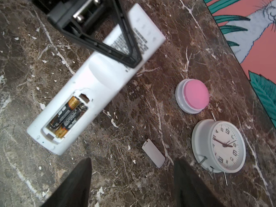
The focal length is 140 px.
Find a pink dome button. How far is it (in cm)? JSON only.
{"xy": [193, 96], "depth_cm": 34.0}
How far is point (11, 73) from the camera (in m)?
0.269
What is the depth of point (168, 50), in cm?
39.6
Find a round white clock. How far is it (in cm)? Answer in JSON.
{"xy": [218, 145], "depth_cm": 31.4}
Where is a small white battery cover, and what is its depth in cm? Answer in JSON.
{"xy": [153, 155], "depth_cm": 30.2}
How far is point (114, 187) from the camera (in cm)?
27.1
